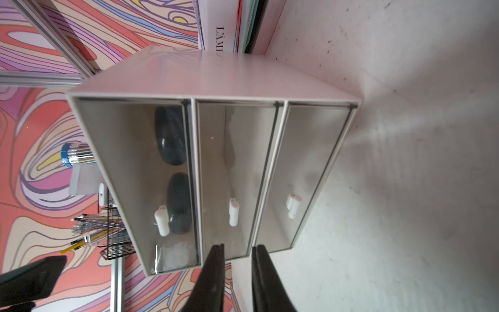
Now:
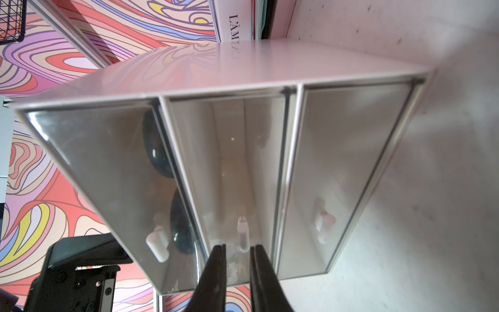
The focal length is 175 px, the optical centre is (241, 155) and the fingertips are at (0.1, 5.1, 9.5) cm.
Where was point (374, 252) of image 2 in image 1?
[325, 223]
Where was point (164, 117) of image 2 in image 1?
[190, 115]
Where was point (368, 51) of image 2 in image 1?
[326, 80]
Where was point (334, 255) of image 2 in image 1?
[298, 231]
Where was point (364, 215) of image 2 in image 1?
[319, 197]
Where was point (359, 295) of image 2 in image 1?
[314, 258]
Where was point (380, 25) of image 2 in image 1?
[334, 65]
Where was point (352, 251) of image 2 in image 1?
[309, 225]
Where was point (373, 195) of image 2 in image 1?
[326, 182]
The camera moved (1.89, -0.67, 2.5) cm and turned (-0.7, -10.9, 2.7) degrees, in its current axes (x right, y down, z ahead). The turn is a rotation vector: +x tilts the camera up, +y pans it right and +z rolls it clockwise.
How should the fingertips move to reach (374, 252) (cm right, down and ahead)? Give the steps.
Same point in image 1: (325, 223)
Lens distortion: small
With the camera's turn undone = (325, 223) rotated by (0.7, 10.9, -2.7) degrees = (374, 223)
Parallax in y = 223 − 252 = -29 px
Pixels from centre = 223 − 155 = 68 px
Depth = (focal length × move down − pixels from centre × move ahead) ÷ parallax = (175 × (-0.67) − 68 × 2.5) ÷ (-29) = (-117.25 − 170) ÷ (-29) = -287.25 ÷ (-29) = 9.9 cm
Right of the camera ≈ 7.6 cm
Down from the camera ≈ 5.1 cm
Offset = (right, down, depth) − fingertips = (7.6, 5.1, 9.9) − (0.1, 5.1, 9.5) = (7.5, 0.0, 0.4) cm
Would closing now pinch that exact spot? no
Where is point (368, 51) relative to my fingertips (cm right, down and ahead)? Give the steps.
Same point in image 1: (326, 80)
Lens distortion: small
With the camera's turn undone = (326, 80) rotated by (0.7, 10.9, -2.7) degrees = (368, 63)
Parallax in y = 63 − 51 = 12 px
Pixels from centre = 63 − 155 = -92 px
Depth = (focal length × move down − pixels from centre × move ahead) ÷ parallax = (175 × (-0.67) − (-92) × 2.5) ÷ 12 = (-117.25 − (-230)) ÷ 12 = 112.75 ÷ 12 = 9.4 cm
Right of the camera ≈ 6.9 cm
Down from the camera ≈ -5.3 cm
Offset = (right, down, depth) − fingertips = (6.9, -5.3, 9.4) − (0.1, 5.1, 9.5) = (6.8, -10.4, -0.1) cm
Would closing now pinch that exact spot? no
